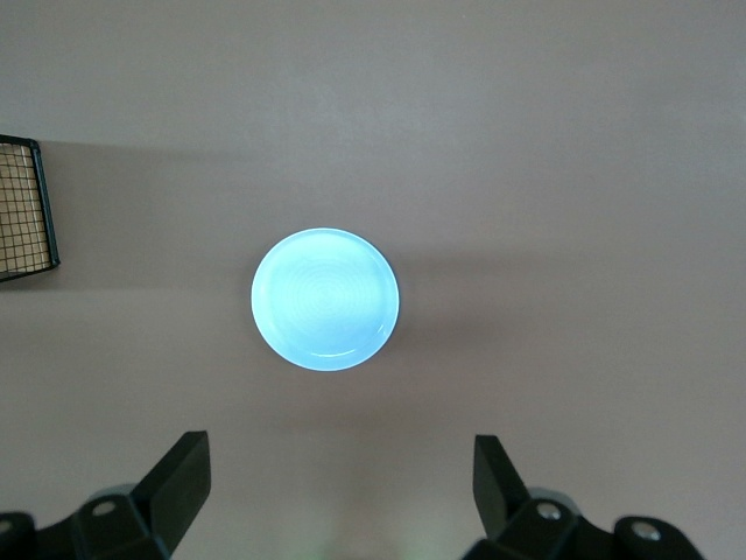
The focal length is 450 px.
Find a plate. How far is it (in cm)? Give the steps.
Pixel: (324, 291)
Opposite edges: (251, 299), (398, 299)
Apparent span = 398 - 251 = 147 px
Actual span ≈ 18.8 cm
Depth = focal length × actual span / apparent span = 450 × 18.8 / 147 = 57.6 cm
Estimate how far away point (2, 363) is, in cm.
60.8
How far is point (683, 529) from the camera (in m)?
0.651
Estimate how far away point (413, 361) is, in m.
0.604
